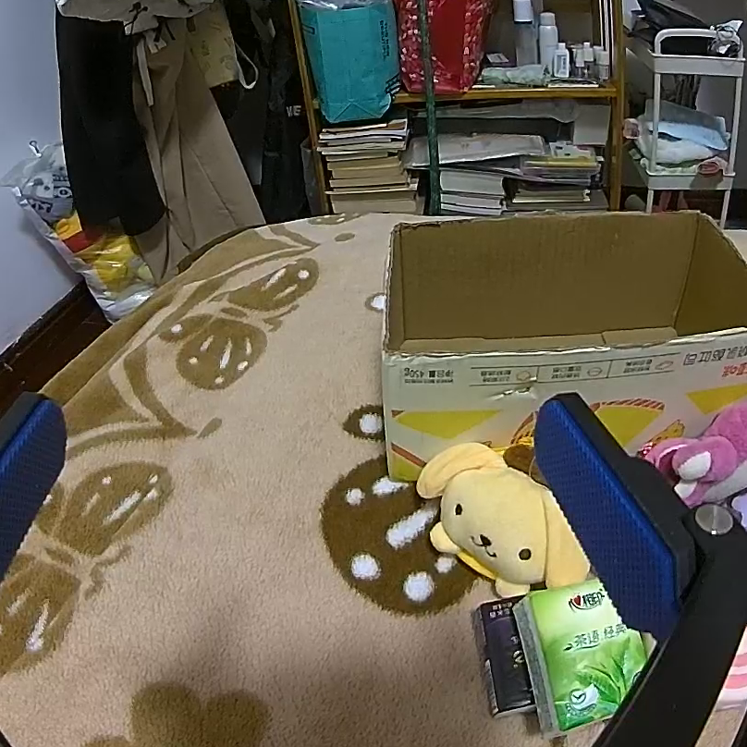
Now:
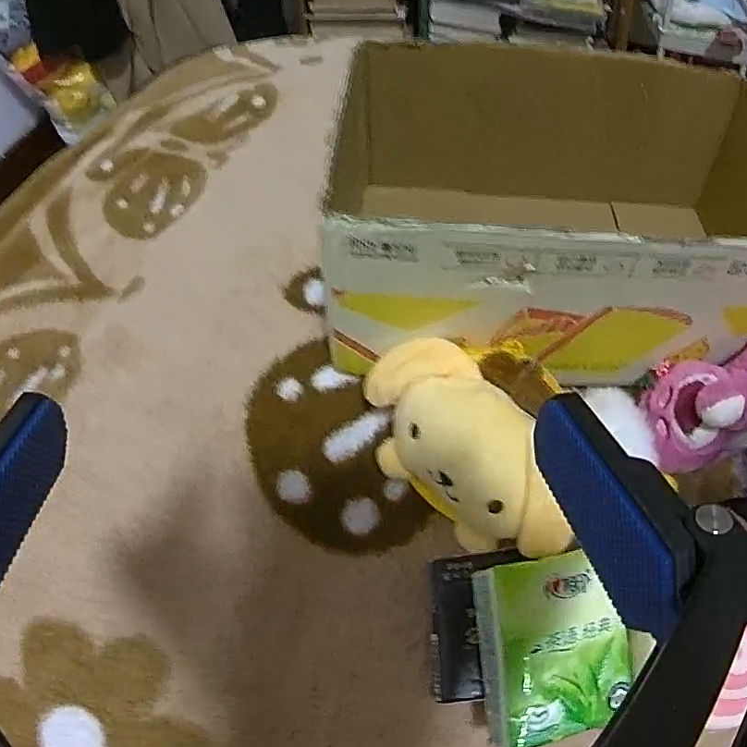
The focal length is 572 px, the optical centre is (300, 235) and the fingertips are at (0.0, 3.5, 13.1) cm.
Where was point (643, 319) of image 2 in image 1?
[624, 410]
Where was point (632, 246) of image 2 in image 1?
[605, 353]
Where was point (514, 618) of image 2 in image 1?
[548, 628]
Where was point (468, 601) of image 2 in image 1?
[512, 631]
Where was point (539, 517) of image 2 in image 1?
[559, 557]
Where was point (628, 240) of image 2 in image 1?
[602, 350]
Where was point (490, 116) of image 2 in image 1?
[499, 275]
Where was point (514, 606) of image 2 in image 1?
[547, 618]
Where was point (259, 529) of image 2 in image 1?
[338, 601]
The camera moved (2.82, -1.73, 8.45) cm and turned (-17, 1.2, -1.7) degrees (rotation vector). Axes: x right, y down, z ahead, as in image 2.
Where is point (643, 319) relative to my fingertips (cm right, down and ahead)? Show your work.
Same point in image 1: (624, 410)
Lens distortion: too large to triangulate
Estimated depth ≈ 21.6 cm
Right of the camera ≈ 15.0 cm
Down from the camera ≈ 3.7 cm
From the fingertips = (right, down, depth) - fingertips = (15.0, 3.7, 21.6) - (0.0, 3.5, 13.1) = (15.0, 0.2, 8.5) cm
Between the fingers? no
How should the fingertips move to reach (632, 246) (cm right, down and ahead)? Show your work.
Same point in image 1: (605, 353)
Lens distortion: too large to triangulate
Estimated depth ≈ 18.3 cm
Right of the camera ≈ 12.1 cm
Down from the camera ≈ 0.4 cm
From the fingertips = (right, down, depth) - fingertips = (12.1, 0.4, 18.3) - (0.0, 3.5, 13.1) = (12.1, -3.1, 5.2) cm
Between the fingers? no
